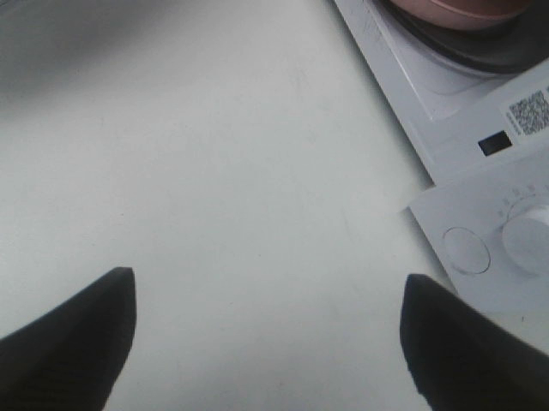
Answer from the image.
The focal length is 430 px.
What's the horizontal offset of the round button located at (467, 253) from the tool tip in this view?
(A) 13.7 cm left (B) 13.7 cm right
B
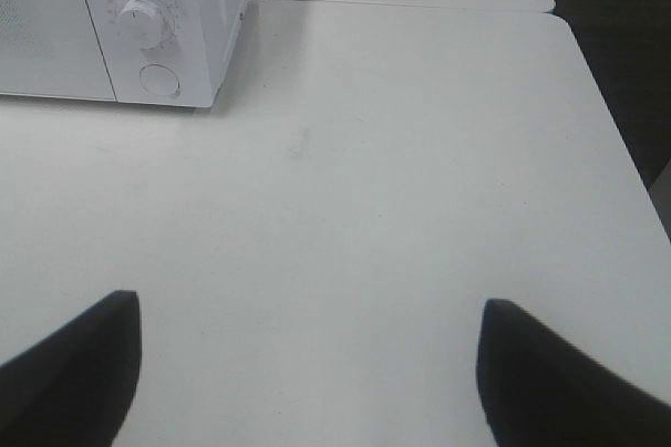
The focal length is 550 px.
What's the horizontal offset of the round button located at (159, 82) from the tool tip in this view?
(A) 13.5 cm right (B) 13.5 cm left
B
